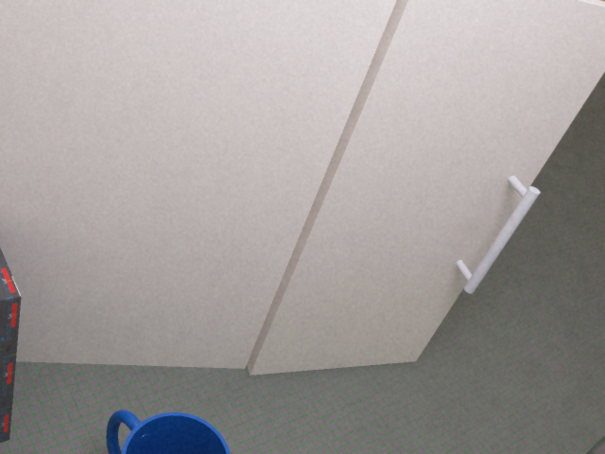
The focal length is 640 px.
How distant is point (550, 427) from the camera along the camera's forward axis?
0.78 metres

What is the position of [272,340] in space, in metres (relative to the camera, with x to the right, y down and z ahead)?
(-0.031, 0.116, 0.663)

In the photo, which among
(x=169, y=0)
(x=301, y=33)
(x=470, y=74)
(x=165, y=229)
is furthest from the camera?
(x=165, y=229)

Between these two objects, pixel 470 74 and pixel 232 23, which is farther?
pixel 470 74

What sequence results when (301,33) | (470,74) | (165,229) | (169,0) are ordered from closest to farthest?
(169,0), (301,33), (470,74), (165,229)

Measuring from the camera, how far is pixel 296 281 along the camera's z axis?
61.3 cm

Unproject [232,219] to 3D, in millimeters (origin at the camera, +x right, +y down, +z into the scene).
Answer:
(-61, -6, 560)

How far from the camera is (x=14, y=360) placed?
49.5cm

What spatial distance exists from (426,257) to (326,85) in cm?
24.1

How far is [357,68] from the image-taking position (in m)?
0.49

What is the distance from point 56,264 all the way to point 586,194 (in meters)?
1.13

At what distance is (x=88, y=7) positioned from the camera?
1.369ft

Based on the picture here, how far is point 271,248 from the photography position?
59.2 centimetres

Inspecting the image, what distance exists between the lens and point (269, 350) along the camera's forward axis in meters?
0.67

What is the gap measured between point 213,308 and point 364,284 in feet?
0.50

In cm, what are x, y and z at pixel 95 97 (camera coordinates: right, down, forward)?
(-14.8, -9.2, 45.9)

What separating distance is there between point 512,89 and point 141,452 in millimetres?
427

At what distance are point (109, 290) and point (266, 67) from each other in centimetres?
25.6

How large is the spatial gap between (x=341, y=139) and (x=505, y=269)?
0.59 metres

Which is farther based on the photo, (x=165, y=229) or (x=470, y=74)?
(x=165, y=229)

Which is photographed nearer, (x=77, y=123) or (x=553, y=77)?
(x=77, y=123)

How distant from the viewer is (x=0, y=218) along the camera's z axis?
1.671ft

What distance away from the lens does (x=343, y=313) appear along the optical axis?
2.209ft
